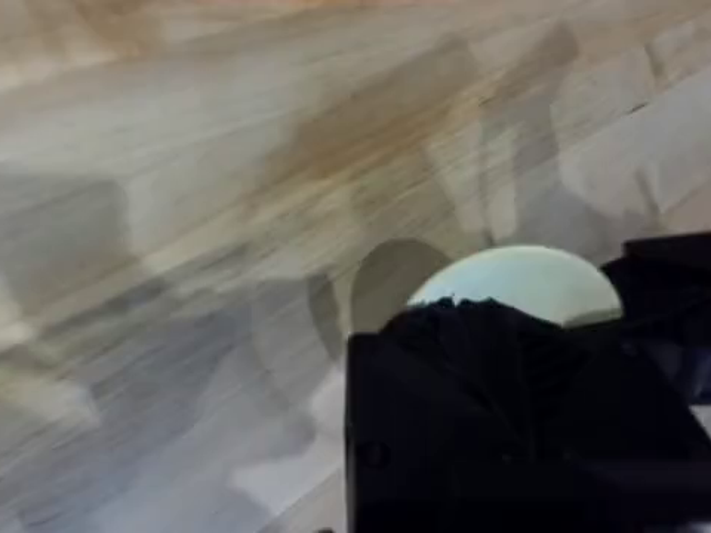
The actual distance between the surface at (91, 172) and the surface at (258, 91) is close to 0.090 metres.
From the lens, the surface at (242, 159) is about 0.264 metres away.
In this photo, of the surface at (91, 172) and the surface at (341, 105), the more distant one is the surface at (341, 105).
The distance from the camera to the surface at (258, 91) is 0.268 metres.
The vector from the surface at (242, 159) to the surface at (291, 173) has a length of 0.027 metres.
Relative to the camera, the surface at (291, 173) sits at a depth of 0.279 metres.
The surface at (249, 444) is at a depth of 0.266 metres.
